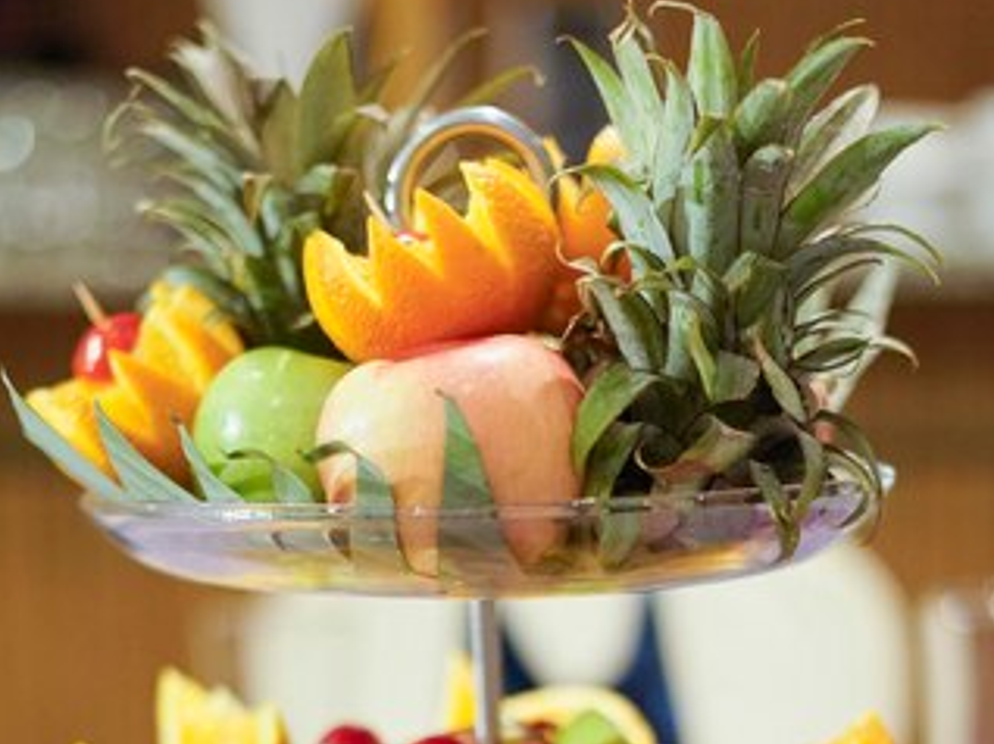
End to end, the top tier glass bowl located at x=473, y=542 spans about 21.5 cm.
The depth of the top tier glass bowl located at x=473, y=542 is 105.1 cm.
